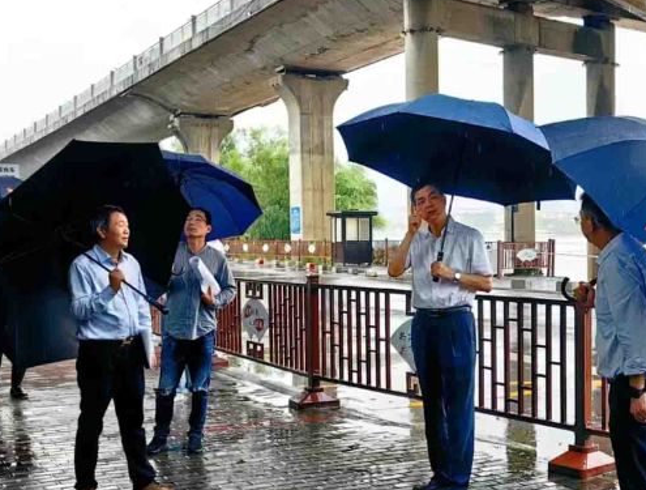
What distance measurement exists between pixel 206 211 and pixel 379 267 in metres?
31.6

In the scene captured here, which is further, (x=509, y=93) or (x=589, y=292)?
(x=509, y=93)

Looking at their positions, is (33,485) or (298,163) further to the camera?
(298,163)

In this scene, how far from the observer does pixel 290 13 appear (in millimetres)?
36286

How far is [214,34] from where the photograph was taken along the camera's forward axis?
4002 cm

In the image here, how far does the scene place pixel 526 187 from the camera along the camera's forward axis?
5.92m

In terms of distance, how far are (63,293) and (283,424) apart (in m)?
3.02

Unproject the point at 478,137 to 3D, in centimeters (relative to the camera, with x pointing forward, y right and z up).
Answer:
(579, 95, 66)

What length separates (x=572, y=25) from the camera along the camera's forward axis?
118ft

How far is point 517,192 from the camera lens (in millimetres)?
5994

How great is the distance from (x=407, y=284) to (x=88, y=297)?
21.3 meters

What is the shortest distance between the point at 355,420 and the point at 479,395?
5.14 ft

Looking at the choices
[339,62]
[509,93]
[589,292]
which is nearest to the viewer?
[589,292]

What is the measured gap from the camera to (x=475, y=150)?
19.3ft

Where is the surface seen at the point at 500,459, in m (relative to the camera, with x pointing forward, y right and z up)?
(6.99, 1.32, -1.59)

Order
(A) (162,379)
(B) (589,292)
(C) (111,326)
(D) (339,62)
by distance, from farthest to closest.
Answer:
(D) (339,62) > (A) (162,379) > (C) (111,326) > (B) (589,292)

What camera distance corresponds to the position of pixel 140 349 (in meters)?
5.93

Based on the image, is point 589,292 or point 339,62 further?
point 339,62

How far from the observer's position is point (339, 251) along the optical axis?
127 ft

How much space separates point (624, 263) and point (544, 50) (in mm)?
32179

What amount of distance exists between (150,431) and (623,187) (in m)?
5.53

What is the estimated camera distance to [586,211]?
4179 millimetres

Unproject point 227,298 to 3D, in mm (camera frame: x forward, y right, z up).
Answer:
(7225, -725, -409)
